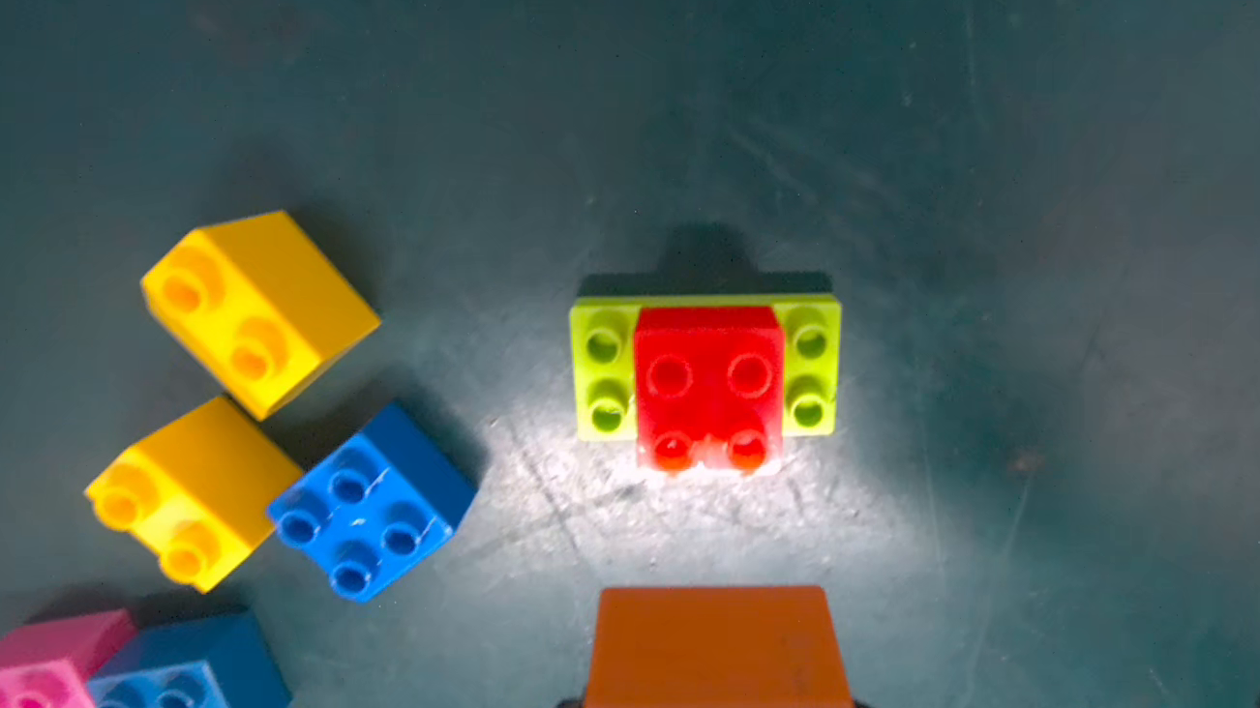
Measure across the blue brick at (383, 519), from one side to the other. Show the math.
Actual size ≈ 3.0 cm
Edge pixels: (329, 458), (420, 561)
Size in the image = √((420 − 329)² + (561 − 458)²) = 137 px
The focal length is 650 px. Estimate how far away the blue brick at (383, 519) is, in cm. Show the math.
Distance from the camera = focal length × actual size / size in the image = 650 × 3.0 / 137 = 14.2 cm
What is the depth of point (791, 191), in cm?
15.0
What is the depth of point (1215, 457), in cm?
17.4
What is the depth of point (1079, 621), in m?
0.189
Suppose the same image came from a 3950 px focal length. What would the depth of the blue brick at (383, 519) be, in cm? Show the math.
Distance from the camera = focal length × actual size / size in the image = 3950 × 3.0 / 137 = 86.5 cm
